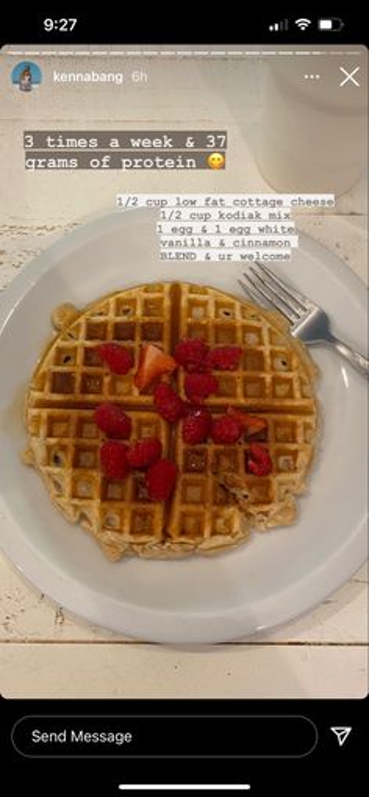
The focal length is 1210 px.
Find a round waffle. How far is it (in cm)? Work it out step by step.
Location: (200, 468)
Edge pixels: (25, 408), (313, 433)
Apparent size = √((313 − 25)² + (433 − 408)²) = 289 px
Actual size ≈ 18.0 cm
Depth = focal length × actual size ÷ apparent size = 1210 × 18.0 ÷ 289 = 75.4 cm
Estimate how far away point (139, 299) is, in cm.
77.5
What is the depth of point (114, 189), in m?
0.78
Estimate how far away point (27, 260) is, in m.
0.78
